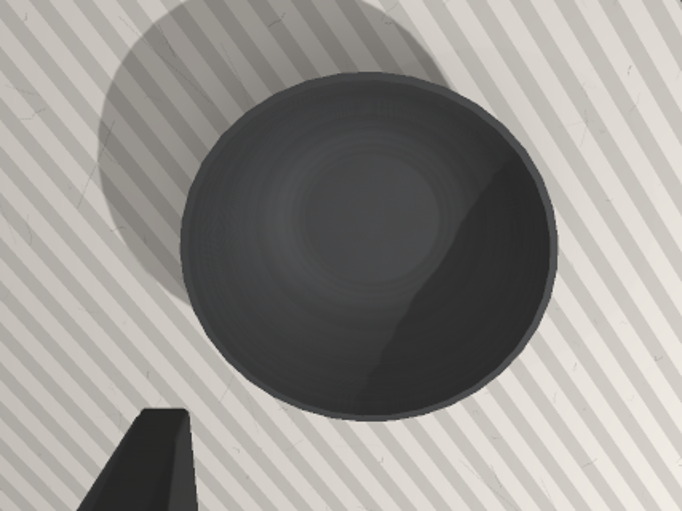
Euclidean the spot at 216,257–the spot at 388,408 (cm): 9.4
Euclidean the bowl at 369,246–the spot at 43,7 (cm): 16.4
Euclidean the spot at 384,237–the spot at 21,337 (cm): 17.5
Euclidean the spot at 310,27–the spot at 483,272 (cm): 12.4
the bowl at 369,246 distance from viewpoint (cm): 36.6
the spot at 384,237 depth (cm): 36.4
